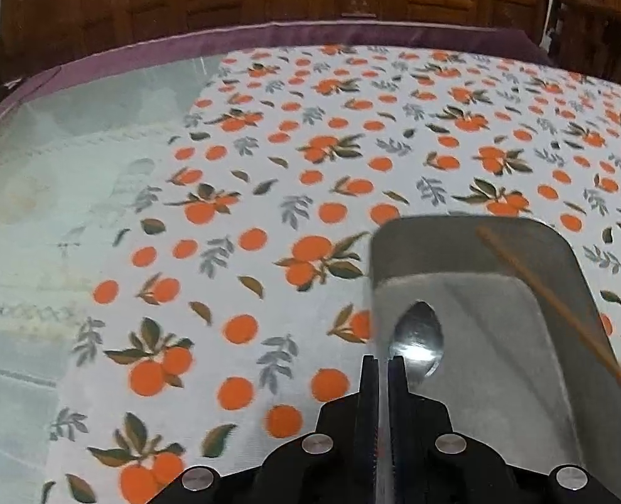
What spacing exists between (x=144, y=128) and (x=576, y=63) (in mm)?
972

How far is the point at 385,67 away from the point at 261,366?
43.9cm

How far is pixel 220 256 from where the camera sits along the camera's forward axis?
277 millimetres

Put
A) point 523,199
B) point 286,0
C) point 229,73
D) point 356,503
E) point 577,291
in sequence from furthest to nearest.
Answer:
point 286,0
point 229,73
point 523,199
point 577,291
point 356,503

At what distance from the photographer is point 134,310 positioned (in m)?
0.251

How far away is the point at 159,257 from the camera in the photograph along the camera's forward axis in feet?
0.924

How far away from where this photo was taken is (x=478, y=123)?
37.9cm

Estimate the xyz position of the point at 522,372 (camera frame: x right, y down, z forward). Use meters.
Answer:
(0.123, 0.072, 0.195)

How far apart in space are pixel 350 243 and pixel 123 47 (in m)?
1.284

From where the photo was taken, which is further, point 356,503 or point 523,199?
point 523,199

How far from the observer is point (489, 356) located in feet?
0.671

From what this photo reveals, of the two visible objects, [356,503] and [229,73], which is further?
[229,73]

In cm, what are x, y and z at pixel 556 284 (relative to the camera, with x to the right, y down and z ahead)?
(14.8, 1.9, 19.9)

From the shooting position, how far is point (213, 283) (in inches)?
10.28

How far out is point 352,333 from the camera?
227 millimetres

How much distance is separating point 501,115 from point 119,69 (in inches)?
39.92

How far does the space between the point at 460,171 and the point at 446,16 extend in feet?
3.180

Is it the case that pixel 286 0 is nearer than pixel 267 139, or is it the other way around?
pixel 267 139

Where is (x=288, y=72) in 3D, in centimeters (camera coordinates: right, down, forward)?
(-3.8, -24.3, 48.6)

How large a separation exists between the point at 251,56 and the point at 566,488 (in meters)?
0.617

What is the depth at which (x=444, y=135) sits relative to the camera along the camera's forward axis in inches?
14.28

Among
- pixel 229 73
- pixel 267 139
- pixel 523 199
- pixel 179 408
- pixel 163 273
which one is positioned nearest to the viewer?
pixel 179 408

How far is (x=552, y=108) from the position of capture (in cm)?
41.2
